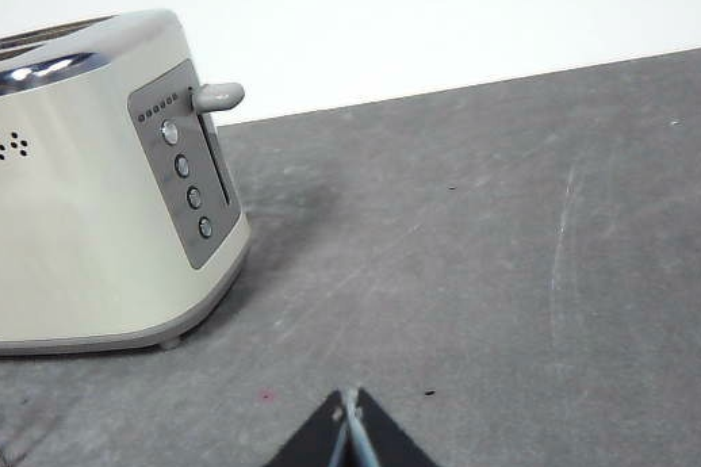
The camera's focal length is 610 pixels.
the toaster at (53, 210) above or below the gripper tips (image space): above
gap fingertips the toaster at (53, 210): 269 mm
